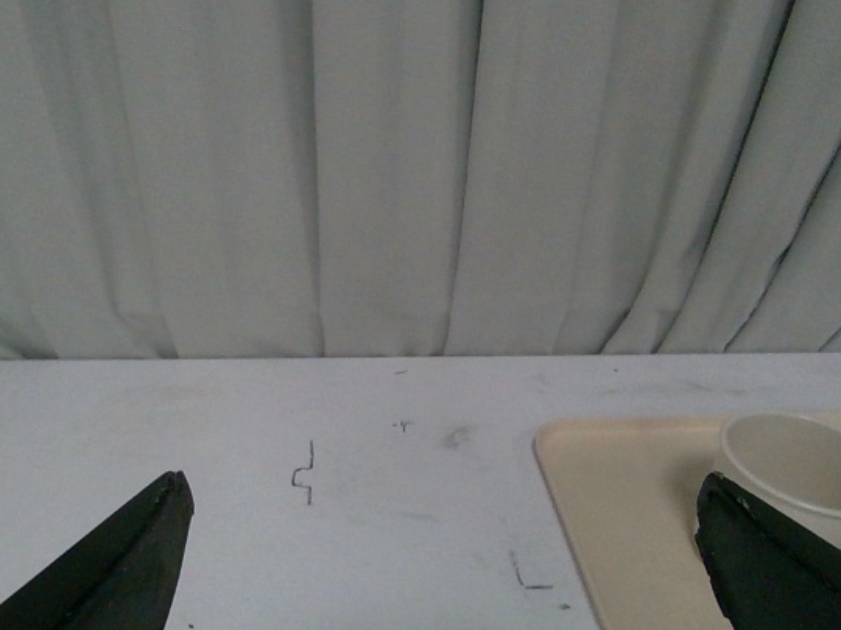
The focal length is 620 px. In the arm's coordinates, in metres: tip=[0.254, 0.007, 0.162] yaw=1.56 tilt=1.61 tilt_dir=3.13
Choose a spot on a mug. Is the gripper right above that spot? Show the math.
Mug: pixel (799, 462)
Spot straight below the gripper: below the picture
Error right in the picture ≈ 0.275 m
Error up in the picture ≈ 0.241 m
Picture right, in the arm's axes = (cos(yaw), sin(yaw)) = (cos(1.56), sin(1.56)) = (0.011, 1.000)
Picture up, in the arm's axes = (-sin(yaw), cos(yaw)) = (-1.000, 0.011)
Move = error right × picture right + error up × picture up = 0.275 × (0.011, 1.000) + 0.241 × (-1.000, 0.011) = (-0.238, 0.278) m
New position = tip + move = (0.254, 0.007) + (-0.238, 0.278) = (0.016, 0.285) m
Length of the move = √((-0.238)² + 0.278²) = 0.366 m
Lined up (within 0.02 m)? 0.366 ≥ 0.02, so no
